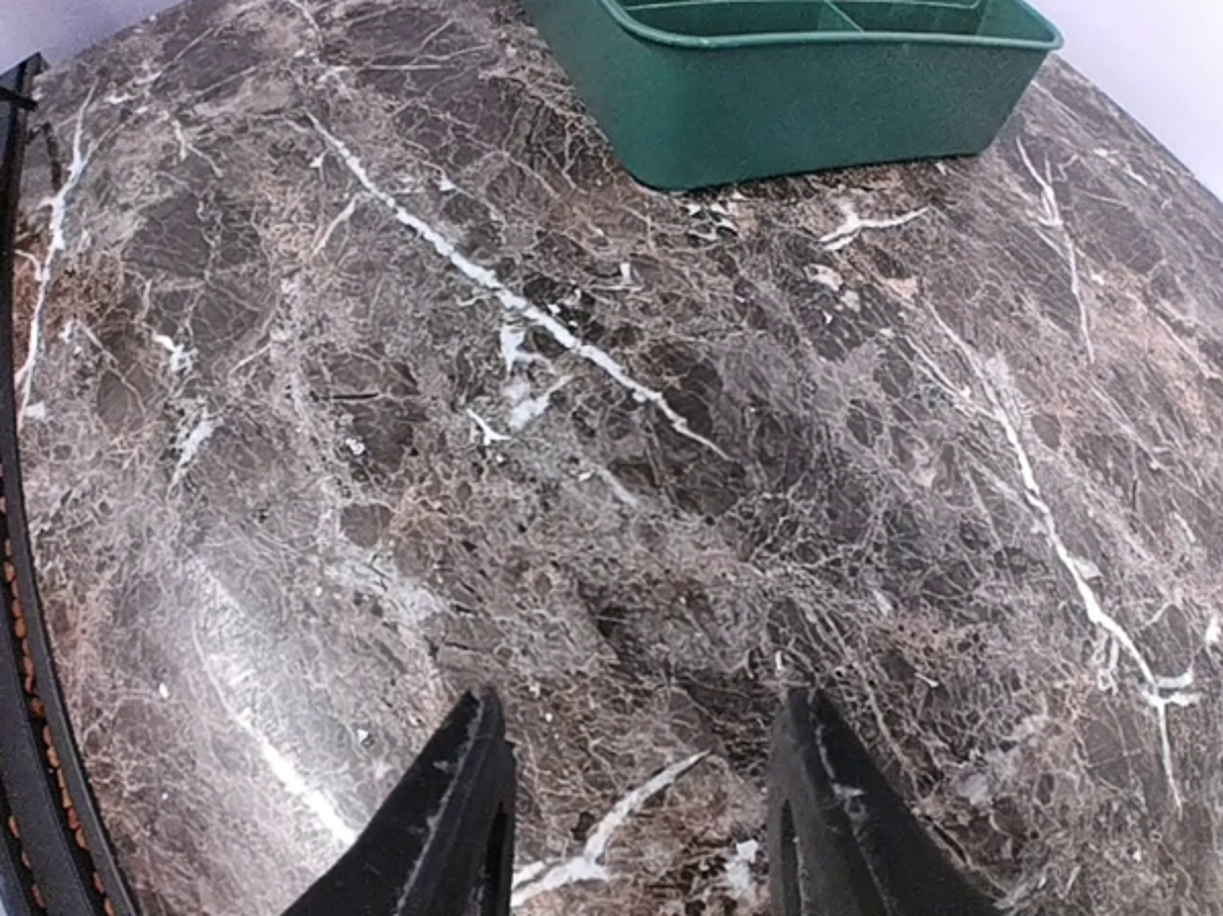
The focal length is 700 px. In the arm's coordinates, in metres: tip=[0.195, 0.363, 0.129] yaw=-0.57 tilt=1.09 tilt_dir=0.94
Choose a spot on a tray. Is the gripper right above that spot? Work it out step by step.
Tray: at (716, 84)
Spot straight below the gripper: (597, 775)
Offset right in the image ≈ 0.032 m
Offset up in the image ≈ 0.222 m
Image right, in the arm's axes = (cos(yaw), sin(yaw)) = (cos(-0.57), sin(-0.57)) = (0.842, -0.540)
Image up, in the arm's axes = (-sin(yaw), cos(yaw)) = (0.540, 0.842)
Move = offset right × image right + offset up × image up = 0.032 × (0.842, -0.540) + 0.222 × (0.540, 0.842) = (0.147, 0.170) m
Goal = tip + move = (0.195, 0.363) + (0.147, 0.170) = (0.342, 0.533) m
Length of the move = √(0.147² + 0.170²) = 0.225 m
Lined up (within 0.02 m)? 0.225 ≥ 0.02, so no
